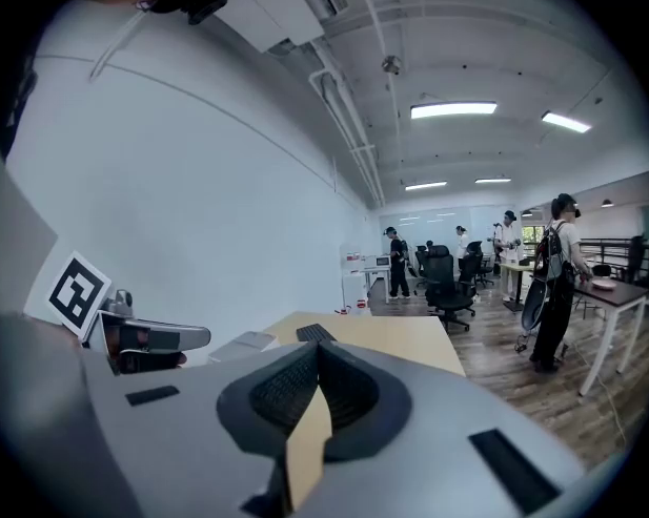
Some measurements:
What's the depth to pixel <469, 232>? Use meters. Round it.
3.86 m
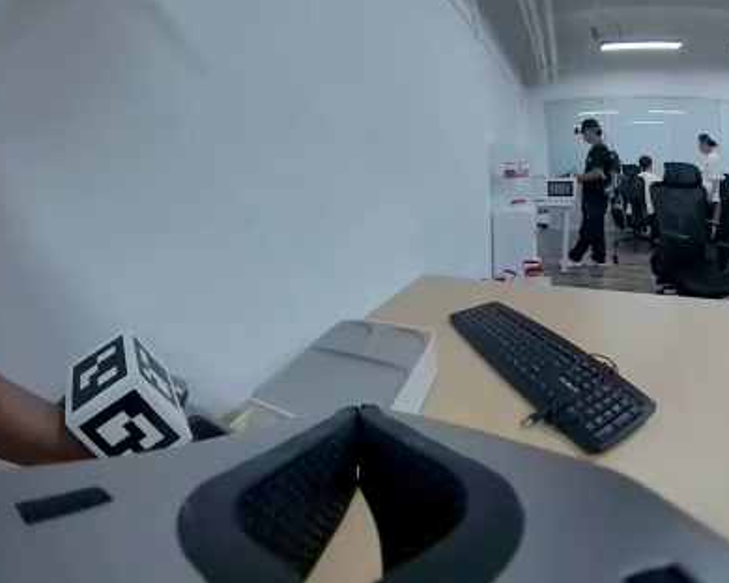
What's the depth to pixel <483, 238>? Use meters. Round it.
1.67 m
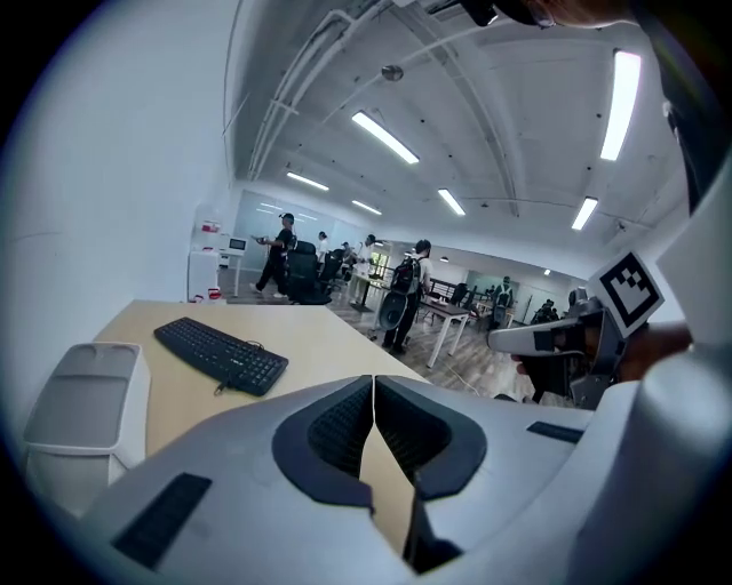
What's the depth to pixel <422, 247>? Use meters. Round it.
2.01 m
